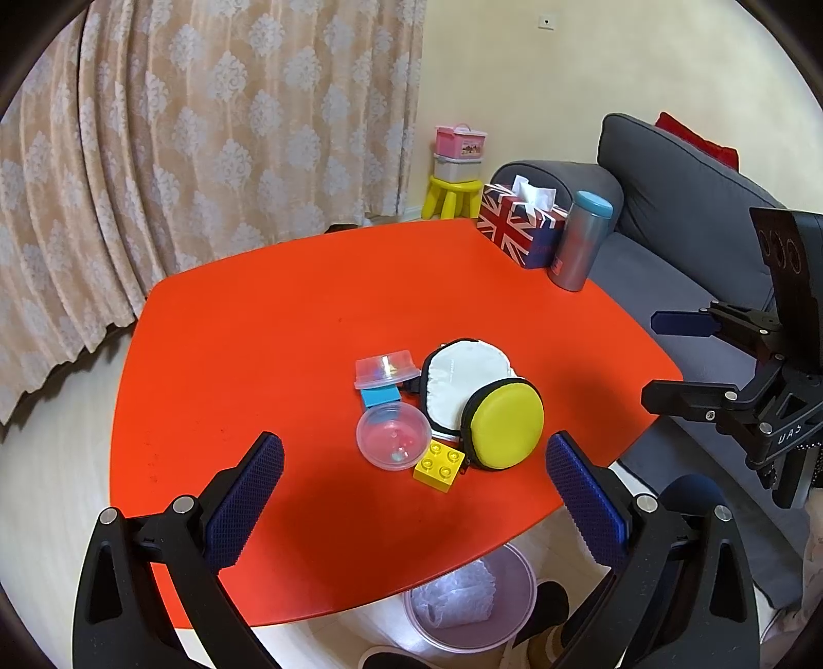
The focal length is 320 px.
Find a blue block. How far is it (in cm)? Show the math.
Pixel: (380, 398)
Opposite edges: (362, 399), (398, 391)
Span in the image = sqrt((398 - 362)^2 + (399 - 391)^2) = 37 px
Actual span ≈ 3.2 cm
Distance = focal length * actual span / span in the image = 320 * 3.2 / 37 = 27.7 cm
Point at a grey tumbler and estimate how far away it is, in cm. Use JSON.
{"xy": [580, 240], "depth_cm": 41.0}
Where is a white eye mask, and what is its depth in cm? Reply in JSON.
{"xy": [462, 381], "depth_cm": 27.2}
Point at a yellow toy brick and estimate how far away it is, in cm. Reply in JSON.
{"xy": [439, 466], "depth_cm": 23.6}
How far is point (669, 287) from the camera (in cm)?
63.7
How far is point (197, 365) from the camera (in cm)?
30.0
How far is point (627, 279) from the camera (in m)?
0.617
